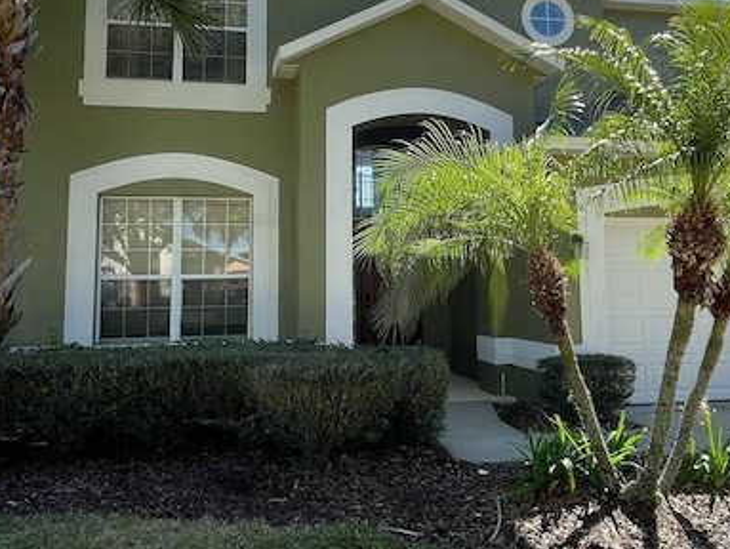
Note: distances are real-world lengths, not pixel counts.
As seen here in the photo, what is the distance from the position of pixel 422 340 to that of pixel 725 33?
979 cm

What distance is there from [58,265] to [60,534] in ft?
20.0

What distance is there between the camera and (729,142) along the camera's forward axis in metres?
5.04

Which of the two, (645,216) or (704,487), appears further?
(645,216)

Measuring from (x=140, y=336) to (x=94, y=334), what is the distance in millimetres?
668

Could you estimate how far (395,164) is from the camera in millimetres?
6973

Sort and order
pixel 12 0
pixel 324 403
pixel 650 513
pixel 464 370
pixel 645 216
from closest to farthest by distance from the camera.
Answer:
pixel 650 513 < pixel 324 403 < pixel 12 0 < pixel 645 216 < pixel 464 370

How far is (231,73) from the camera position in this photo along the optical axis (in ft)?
37.0

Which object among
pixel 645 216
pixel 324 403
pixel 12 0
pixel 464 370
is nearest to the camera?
pixel 324 403

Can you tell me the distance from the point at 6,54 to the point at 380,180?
530 centimetres

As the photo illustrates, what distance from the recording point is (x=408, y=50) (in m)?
10.6

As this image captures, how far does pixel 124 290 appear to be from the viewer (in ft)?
36.0

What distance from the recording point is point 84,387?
7.23m

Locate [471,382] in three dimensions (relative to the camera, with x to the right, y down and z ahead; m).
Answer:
(1.92, 1.90, 12.55)

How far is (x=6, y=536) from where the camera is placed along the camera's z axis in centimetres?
537

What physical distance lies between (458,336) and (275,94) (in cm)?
582

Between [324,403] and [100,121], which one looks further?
[100,121]

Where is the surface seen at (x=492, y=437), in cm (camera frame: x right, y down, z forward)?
(157, 198, 865)

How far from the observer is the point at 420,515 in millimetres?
5935

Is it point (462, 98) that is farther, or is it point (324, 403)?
point (462, 98)

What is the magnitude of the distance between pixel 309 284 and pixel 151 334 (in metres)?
2.80

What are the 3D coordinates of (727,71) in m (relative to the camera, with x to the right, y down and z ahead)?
(2.71, -1.52, 5.00)

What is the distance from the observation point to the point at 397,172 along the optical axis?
6.86 meters
